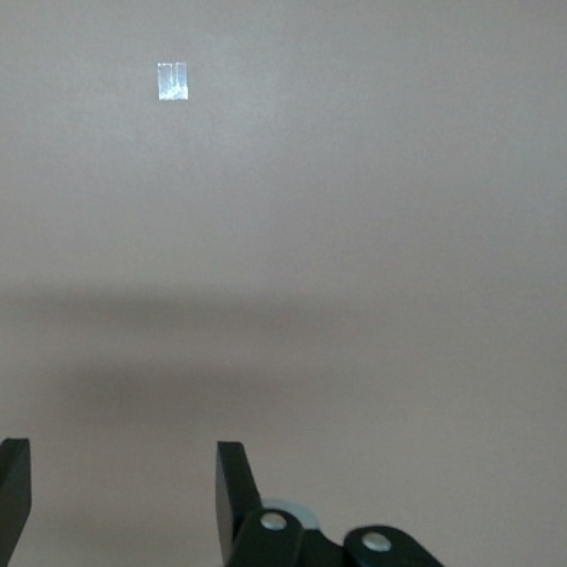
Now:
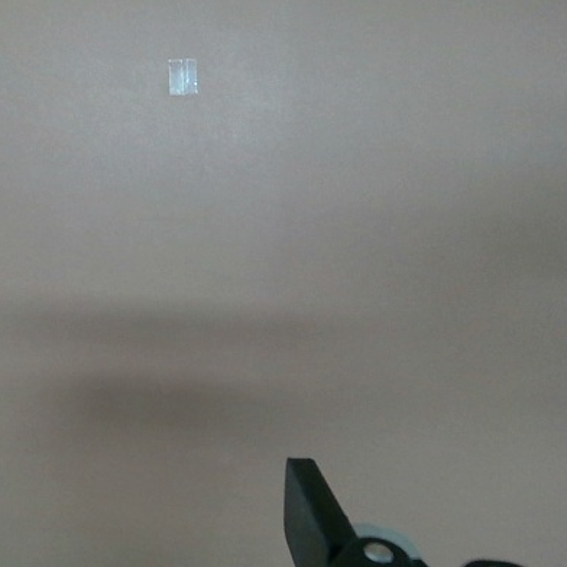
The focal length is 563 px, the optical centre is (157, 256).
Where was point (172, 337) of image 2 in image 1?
[163, 349]
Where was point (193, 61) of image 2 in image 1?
[182, 65]
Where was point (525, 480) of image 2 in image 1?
[523, 491]
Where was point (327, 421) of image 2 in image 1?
[322, 433]
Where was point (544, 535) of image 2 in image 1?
[542, 547]
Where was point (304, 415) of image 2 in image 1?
[298, 427]
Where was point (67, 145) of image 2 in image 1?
[53, 152]
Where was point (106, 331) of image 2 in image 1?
[95, 343]
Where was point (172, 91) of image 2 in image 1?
[162, 96]
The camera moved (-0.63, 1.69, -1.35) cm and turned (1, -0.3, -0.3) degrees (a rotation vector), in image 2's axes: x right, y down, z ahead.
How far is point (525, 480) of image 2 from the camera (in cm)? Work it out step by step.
Match in image 1: (523, 491)
Lens distortion: small
With the camera's turn undone = (523, 491) rotated by (-1, 0.3, 0.3) degrees = (529, 505)
Shift in y = 505 − 480 = 25 px
Pixels from centre = 505 − 256 = 249 px
Depth = (focal length × move down − pixels from centre × move ahead) / shift = (563 × 1.69 − 249 × (-1.35)) / 25 = (951.47 − (-336.15)) / 25 = 1287.62 / 25 = 51.5 cm
